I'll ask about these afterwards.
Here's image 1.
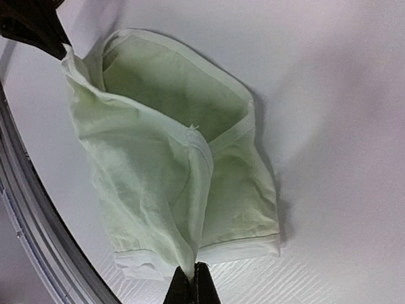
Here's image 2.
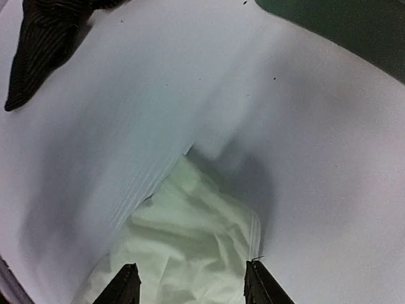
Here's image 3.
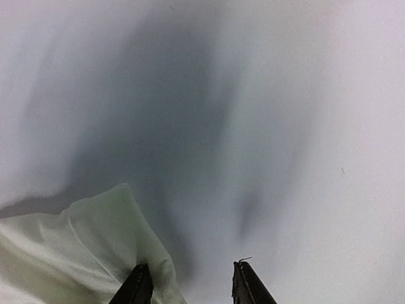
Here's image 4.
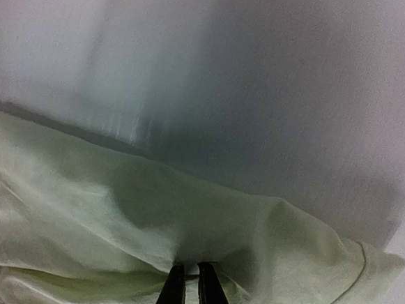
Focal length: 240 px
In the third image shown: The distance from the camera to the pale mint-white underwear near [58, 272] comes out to 8.2 cm.
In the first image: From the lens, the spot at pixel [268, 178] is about 14.9 cm away.
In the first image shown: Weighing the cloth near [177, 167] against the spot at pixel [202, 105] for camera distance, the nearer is the cloth near [177, 167].
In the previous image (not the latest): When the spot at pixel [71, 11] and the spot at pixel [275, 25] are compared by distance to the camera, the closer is the spot at pixel [71, 11].
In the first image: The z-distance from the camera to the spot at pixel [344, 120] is 13.1 cm.
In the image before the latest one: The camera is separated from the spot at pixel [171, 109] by 10.0 cm.
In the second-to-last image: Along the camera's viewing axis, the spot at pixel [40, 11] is 8.6 cm out.
